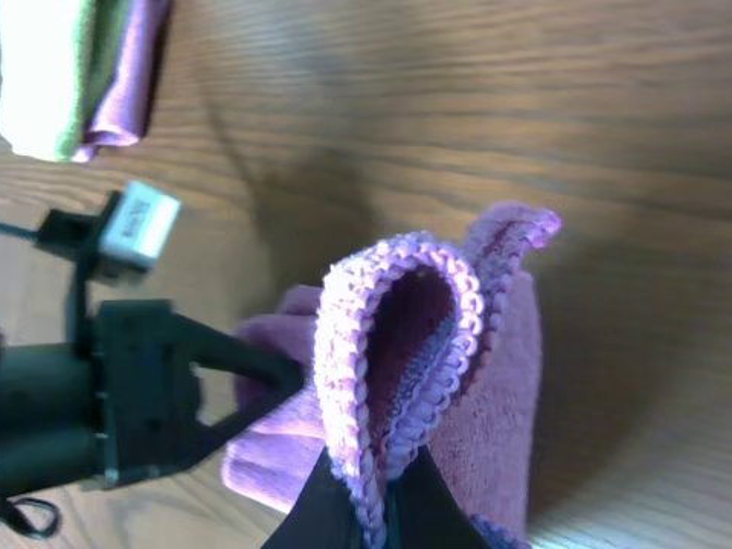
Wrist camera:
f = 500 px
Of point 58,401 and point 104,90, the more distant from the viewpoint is point 104,90.
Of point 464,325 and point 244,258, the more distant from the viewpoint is point 244,258.
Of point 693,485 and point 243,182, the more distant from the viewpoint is point 243,182.
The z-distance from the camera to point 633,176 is 19.2 cm.
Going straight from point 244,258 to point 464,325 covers 24.6 cm.
